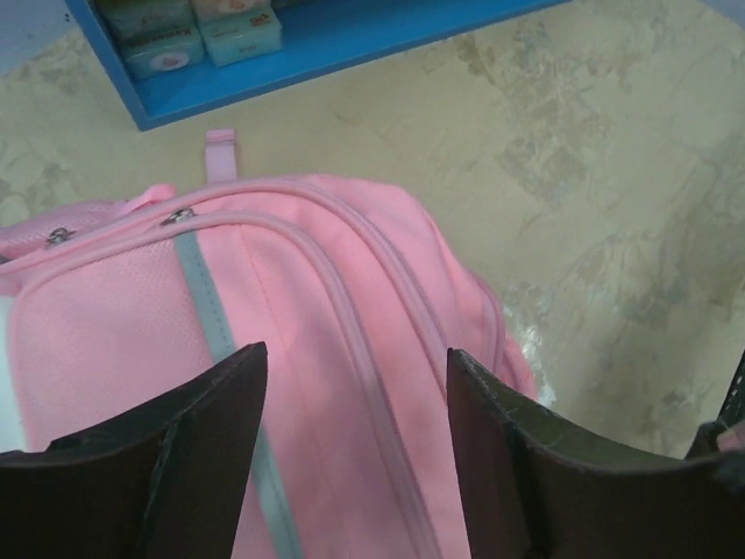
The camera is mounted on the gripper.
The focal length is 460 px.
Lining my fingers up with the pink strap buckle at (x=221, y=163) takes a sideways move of 134 mm left.
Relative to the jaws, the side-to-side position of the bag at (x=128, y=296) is 94 mm left.
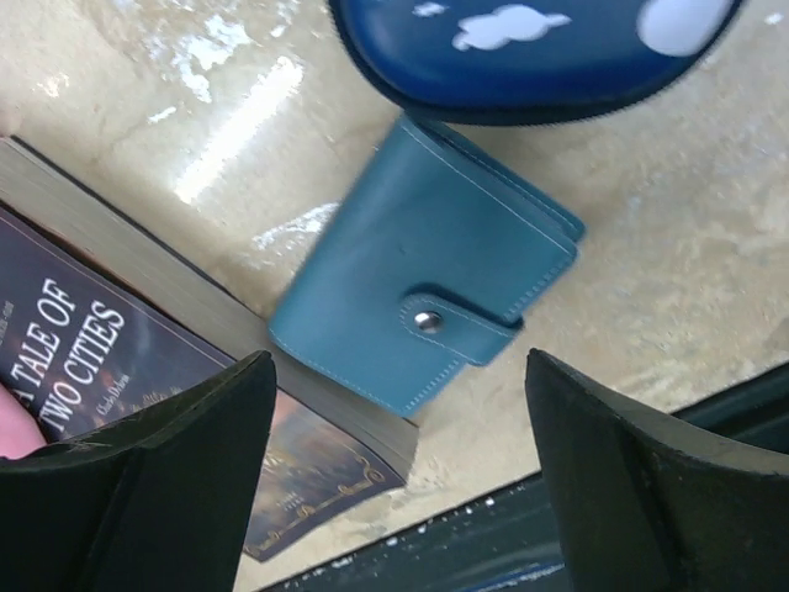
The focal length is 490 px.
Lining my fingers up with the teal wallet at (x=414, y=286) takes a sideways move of 5 mm right.
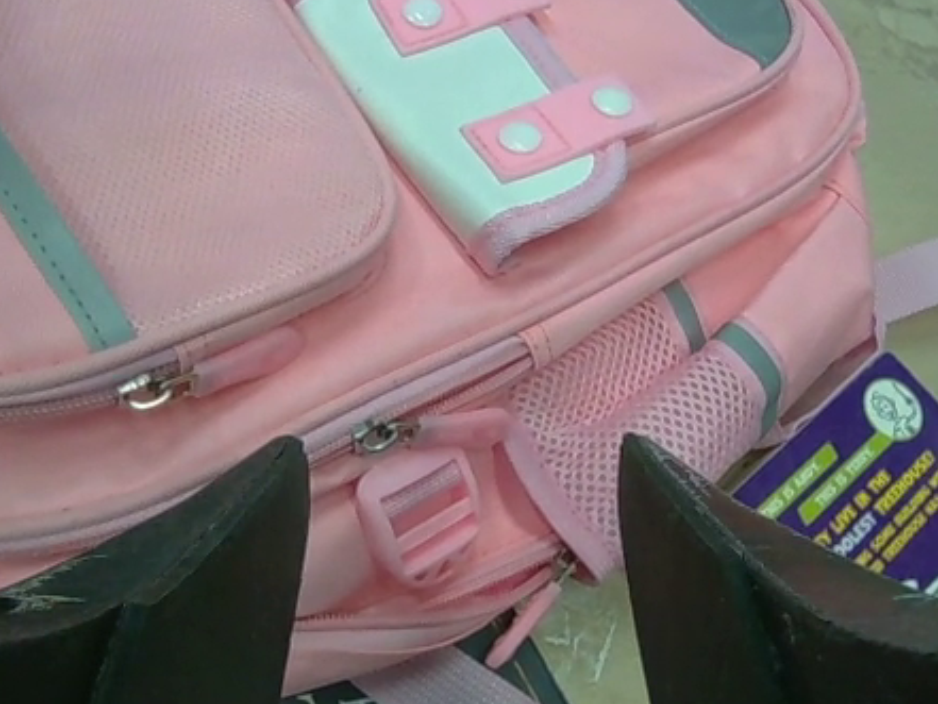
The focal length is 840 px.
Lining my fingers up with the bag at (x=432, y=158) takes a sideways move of 9 mm left.
